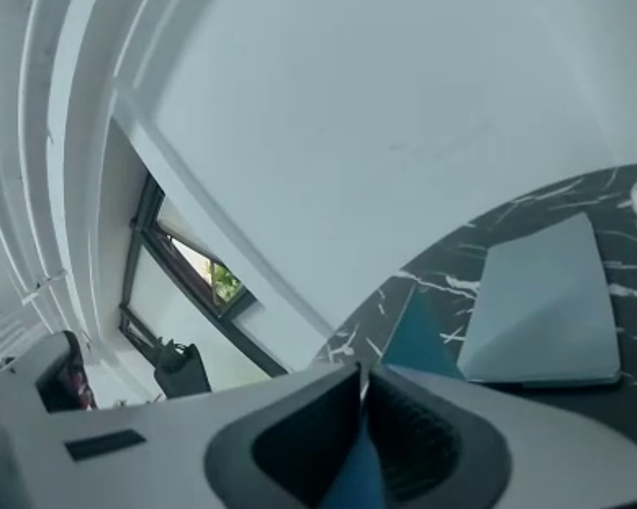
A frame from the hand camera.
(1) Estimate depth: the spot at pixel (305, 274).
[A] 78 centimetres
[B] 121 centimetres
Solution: A
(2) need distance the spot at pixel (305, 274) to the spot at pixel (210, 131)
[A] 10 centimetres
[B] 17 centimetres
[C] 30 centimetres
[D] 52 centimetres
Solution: D
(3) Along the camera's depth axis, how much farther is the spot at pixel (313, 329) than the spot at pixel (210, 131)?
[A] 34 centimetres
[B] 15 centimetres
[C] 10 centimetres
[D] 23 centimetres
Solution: B
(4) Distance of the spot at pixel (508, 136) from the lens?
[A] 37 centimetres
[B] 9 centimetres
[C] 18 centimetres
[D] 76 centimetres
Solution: A
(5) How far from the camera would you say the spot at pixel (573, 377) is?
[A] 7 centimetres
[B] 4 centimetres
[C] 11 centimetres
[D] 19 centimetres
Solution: C
